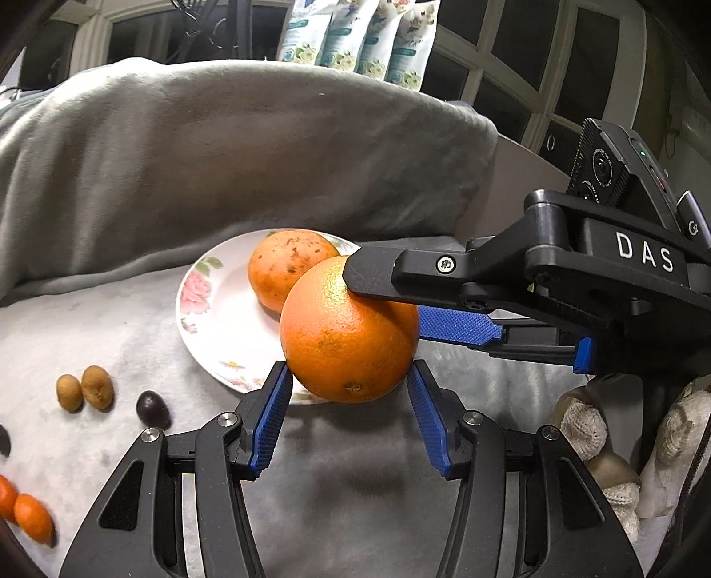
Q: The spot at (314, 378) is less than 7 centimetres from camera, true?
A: no
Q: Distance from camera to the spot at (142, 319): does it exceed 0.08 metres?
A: yes
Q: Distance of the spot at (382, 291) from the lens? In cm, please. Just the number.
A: 8.8
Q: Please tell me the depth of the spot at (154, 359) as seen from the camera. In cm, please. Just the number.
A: 16.0
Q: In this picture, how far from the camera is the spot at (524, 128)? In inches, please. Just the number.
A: 50.0
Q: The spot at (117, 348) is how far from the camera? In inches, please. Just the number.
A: 6.0
